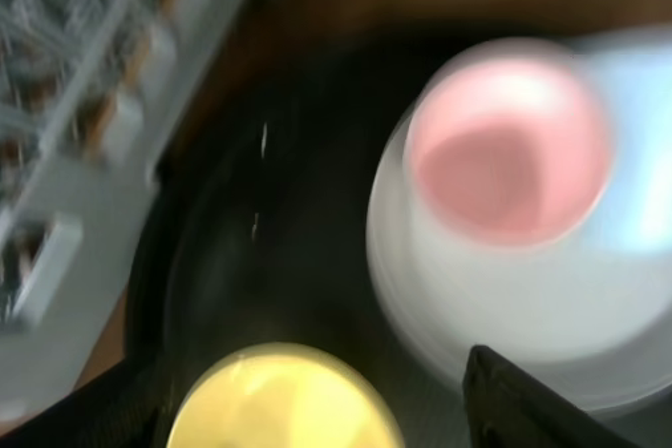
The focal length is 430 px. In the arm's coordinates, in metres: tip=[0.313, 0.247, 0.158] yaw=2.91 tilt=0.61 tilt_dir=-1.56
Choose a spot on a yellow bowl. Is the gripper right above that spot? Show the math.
Yellow bowl: pixel (279, 396)
Spot straight below the gripper: (360, 310)
Error right in the image ≈ -0.040 m
Error up in the image ≈ -0.042 m
Image right, in the arm's axes = (cos(yaw), sin(yaw)) = (cos(2.91), sin(2.91)) = (-0.973, 0.230)
Image up, in the arm's axes = (-sin(yaw), cos(yaw)) = (-0.230, -0.973)
Move = error right · image right + error up · image up = -0.040 · (-0.973, 0.230) + (-0.042) · (-0.230, -0.973) = (0.049, 0.032) m
Target = tip + move = (0.313, 0.247) + (0.049, 0.032) = (0.362, 0.279) m
Length of the move = √(0.049² + 0.032²) = 0.059 m
Lined up (within 0.02 m)? 0.059 ≥ 0.02, so no
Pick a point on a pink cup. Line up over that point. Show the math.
Pink cup: pixel (509, 141)
Spot straight below the gripper: (360, 310)
Error right in the image ≈ 0.087 m
Error up in the image ≈ 0.098 m
Image right, in the arm's axes = (cos(yaw), sin(yaw)) = (cos(2.91), sin(2.91)) = (-0.973, 0.230)
Image up, in the arm's axes = (-sin(yaw), cos(yaw)) = (-0.230, -0.973)
Move = error right · image right + error up · image up = 0.087 · (-0.973, 0.230) + 0.098 · (-0.230, -0.973) = (-0.107, -0.075) m
Target = tip + move = (0.313, 0.247) + (-0.107, -0.075) = (0.206, 0.172) m
Length of the move = √((-0.107)² + (-0.075)²) = 0.131 m
Lined up before the move (within 0.02 m)? 0.131 ≥ 0.02, so no
